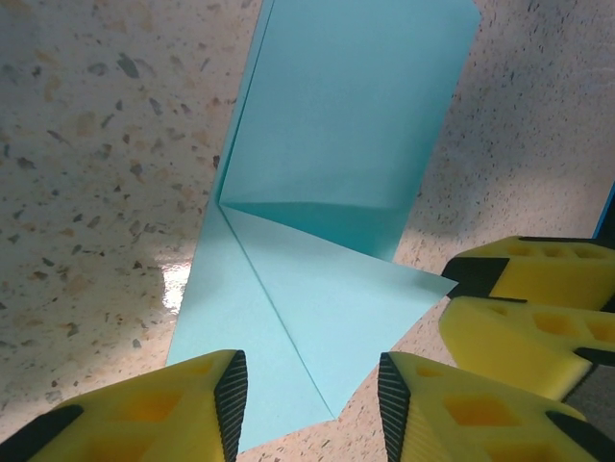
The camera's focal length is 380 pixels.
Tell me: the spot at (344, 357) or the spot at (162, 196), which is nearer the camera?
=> the spot at (162, 196)
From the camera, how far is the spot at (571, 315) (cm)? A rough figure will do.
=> approximately 10 centimeters
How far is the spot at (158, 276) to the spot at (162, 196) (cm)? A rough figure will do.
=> approximately 2 centimeters
